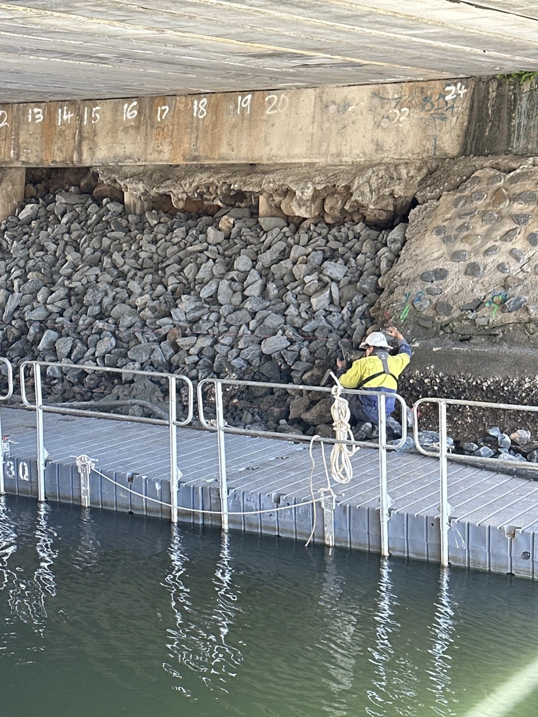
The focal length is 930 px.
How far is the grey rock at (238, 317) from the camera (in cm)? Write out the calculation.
Edges: (226, 322), (249, 313)
Actual size ≈ 29.6 cm
Apparent size = √((249 - 226)² + (322 - 313)²) = 25 px
Distance from the camera = focal length · actual size / apparent size = 930 · 29.6 / 25 = 1101.1 cm
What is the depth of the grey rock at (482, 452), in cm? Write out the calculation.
Edges: (474, 451), (493, 455)
Actual size ≈ 17.8 cm
Apparent size = √((493 - 474)² + (455 - 451)²) = 19 px
Distance from the camera = focal length · actual size / apparent size = 930 · 17.8 / 19 = 871.3 cm
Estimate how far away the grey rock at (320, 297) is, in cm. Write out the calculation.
Edges: (311, 306), (330, 295)
Actual size ≈ 26.5 cm
Apparent size = √((330 - 311)² + (306 - 295)²) = 22 px
Distance from the camera = focal length · actual size / apparent size = 930 · 26.5 / 22 = 1120.2 cm
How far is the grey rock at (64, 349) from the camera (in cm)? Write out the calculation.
Edges: (62, 337), (62, 359)
Actual size ≈ 28.2 cm
Apparent size = 359 - 337 = 22 px
Distance from the camera = focal length · actual size / apparent size = 930 · 28.2 / 22 = 1192.1 cm
